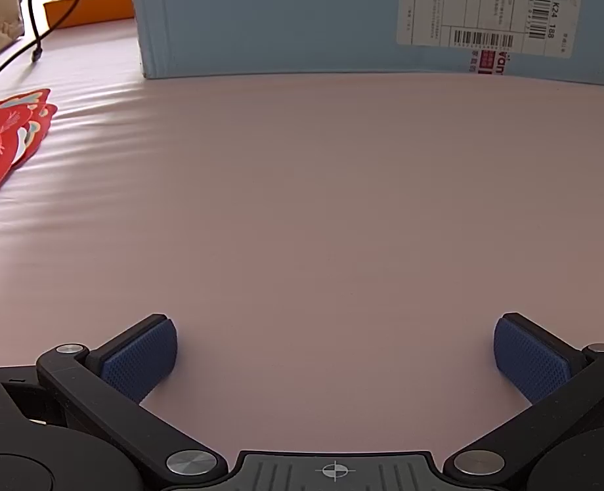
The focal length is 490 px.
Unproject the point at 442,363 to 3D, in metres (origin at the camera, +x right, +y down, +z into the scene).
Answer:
(0.044, 0.038, 0.148)

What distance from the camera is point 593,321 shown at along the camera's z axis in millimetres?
153

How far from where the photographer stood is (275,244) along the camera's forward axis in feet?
0.632

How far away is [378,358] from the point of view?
0.151 m

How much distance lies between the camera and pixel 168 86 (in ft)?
1.026

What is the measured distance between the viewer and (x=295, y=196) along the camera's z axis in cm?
21.6

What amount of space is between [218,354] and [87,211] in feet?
0.348

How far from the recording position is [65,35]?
43.5cm

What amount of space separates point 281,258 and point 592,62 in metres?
0.278

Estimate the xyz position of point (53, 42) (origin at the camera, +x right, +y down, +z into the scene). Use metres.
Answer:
(-0.261, -0.201, 0.427)

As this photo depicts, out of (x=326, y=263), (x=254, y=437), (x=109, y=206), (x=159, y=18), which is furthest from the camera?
(x=159, y=18)

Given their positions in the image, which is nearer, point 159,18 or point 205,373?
point 205,373

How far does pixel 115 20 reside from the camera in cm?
45.6

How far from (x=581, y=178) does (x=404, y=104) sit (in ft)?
0.371

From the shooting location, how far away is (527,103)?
10.87 inches

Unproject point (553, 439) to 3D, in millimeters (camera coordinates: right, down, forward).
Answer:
(37, 30, 63)

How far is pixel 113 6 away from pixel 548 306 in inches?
19.44

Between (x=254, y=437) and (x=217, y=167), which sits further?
(x=217, y=167)

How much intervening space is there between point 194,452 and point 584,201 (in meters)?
0.208

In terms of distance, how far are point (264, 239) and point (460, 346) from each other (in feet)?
0.286

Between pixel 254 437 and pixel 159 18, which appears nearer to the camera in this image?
pixel 254 437

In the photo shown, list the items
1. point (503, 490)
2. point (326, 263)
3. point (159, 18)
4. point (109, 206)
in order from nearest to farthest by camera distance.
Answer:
point (503, 490) → point (326, 263) → point (109, 206) → point (159, 18)

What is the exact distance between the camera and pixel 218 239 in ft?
0.646
